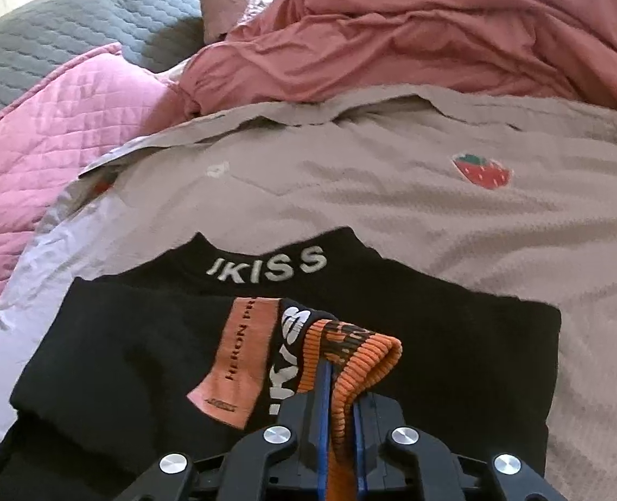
Q: Could you check which is nearer to the camera, the point at column 364, row 184 or the point at column 345, row 425?
A: point at column 345, row 425
Q: The rumpled salmon duvet near column 533, row 38 and the point at column 165, row 387: which is further from the camera?
A: rumpled salmon duvet near column 533, row 38
Q: Tell me how far into the scene the point at column 481, row 152 sits, measured from the camera. I need it in inches. Digits only.
A: 11.8
Q: Work out how far the point at column 302, row 141 is from the camera's viewpoint. I need it in inches. Digits only.
A: 16.1
Q: Tell me the distance between the camera and the point at column 448, row 24. I need it in inches. Digits only.
A: 14.1
Q: Tell me if the point at column 325, row 108 is beyond 30 inches from the camera. Return a boolean.
A: false
Q: Find the real distance, not the image one, between the rumpled salmon duvet near column 533, row 38 and the point at column 302, row 141. I need it in inches. Digits only.
A: 14.7
